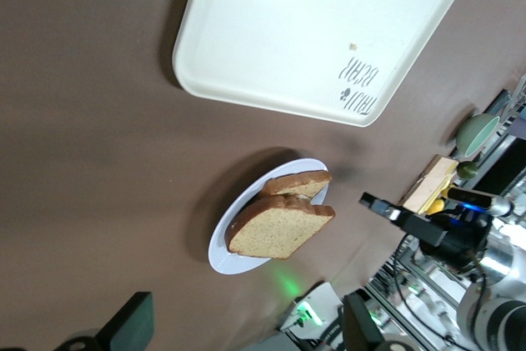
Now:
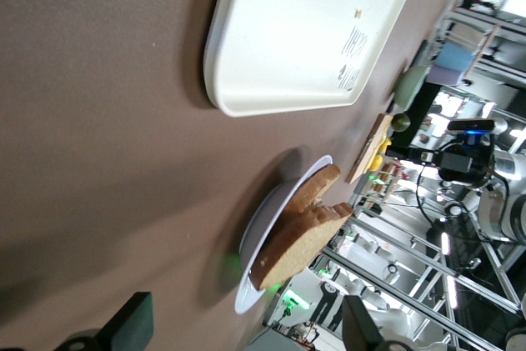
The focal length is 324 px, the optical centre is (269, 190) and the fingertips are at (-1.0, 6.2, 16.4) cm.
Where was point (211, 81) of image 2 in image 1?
[174, 66]
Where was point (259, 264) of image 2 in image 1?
[230, 227]
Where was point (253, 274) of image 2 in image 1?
[226, 236]
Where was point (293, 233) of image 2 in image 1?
[258, 208]
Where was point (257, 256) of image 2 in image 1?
[230, 222]
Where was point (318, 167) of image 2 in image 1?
[303, 167]
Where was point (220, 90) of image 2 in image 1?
[180, 72]
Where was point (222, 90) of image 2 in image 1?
[182, 73]
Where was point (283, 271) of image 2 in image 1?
[255, 243]
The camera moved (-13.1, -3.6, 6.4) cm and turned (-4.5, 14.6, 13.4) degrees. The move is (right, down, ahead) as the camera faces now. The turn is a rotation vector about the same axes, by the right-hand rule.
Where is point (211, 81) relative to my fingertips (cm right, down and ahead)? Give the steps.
Match in image 1: (174, 66)
Lens distortion: small
Without the rotation = (174, 66) rotated by (4.5, -14.6, -13.4) degrees = (34, 58)
Shift in x = 34 - 211 = -177 px
Pixels from centre = 34 - 269 = -235 px
Depth = (focal length * move right - pixels from centre * move ahead) / shift = (324 * (-13.1) - (-235) * 6.4) / (-177) = (-4244.4 - (-1504)) / (-177) = -2740.4 / (-177) = 15.5 cm
Right of the camera = (x - centre x) * depth / focal length = (211 - 269) * 15.5 / 324 = -2.8 cm
Down from the camera = (y - centre y) * depth / focal length = (81 - 190) * 15.5 / 324 = -5.2 cm
From the fingertips = (right, down, depth) - fingertips = (-2.8, -5.2, 15.5) - (-1.0, 6.2, 16.4) = (-1.8, -11.4, -0.9) cm
Between the fingers? no
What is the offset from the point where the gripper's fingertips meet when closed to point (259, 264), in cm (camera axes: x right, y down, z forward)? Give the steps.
Match in image 1: (230, 227)
Lens distortion: small
Without the rotation = (230, 227) rotated by (4.5, -14.6, -13.4) degrees = (150, 221)
Shift in x = 150 - 259 = -109 px
Pixels from centre = 150 - 269 = -119 px
Depth = (focal length * move right - pixels from centre * move ahead) / shift = (324 * (-13.1) - (-119) * 6.4) / (-109) = (-4244.4 - (-761.6)) / (-109) = -3482.8 / (-109) = 32.0 cm
Right of the camera = (x - centre x) * depth / focal length = (259 - 269) * 32.0 / 324 = -1.0 cm
Down from the camera = (y - centre y) * depth / focal length = (264 - 190) * 32.0 / 324 = 7.3 cm
From the fingertips = (right, down, depth) - fingertips = (-1.0, 7.3, 32.0) - (-1.0, 6.2, 16.4) = (0.0, 1.1, 15.6) cm
Between the fingers? no
